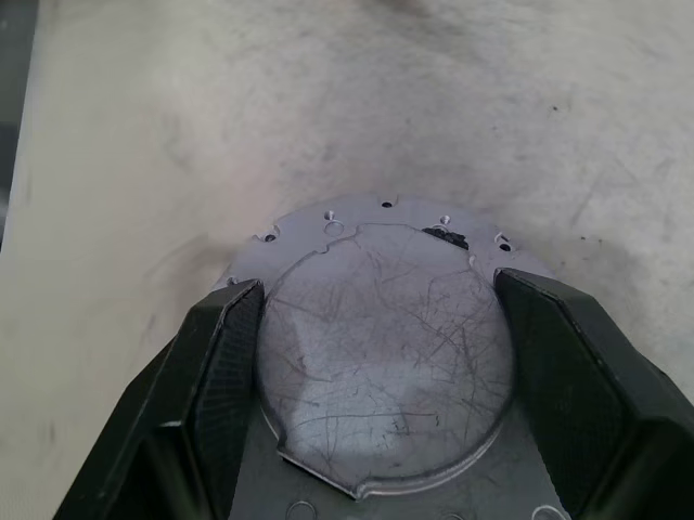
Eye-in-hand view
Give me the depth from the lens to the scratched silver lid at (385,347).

9.2 cm

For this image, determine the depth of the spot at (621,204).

13.7 cm

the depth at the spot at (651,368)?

6.2 cm

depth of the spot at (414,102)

15.8 cm

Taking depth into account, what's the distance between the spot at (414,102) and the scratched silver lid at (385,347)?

10.3 cm

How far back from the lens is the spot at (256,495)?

8.0 cm

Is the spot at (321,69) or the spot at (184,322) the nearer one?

the spot at (184,322)

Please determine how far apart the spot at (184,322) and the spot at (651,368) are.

7.6 cm

